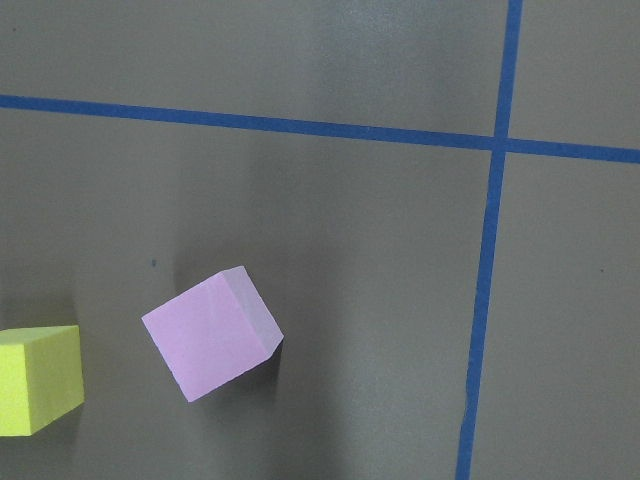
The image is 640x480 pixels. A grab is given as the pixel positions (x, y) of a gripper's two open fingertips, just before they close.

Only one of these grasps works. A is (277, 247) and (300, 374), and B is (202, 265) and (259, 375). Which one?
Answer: B

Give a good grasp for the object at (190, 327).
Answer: [[194, 277], [242, 378]]

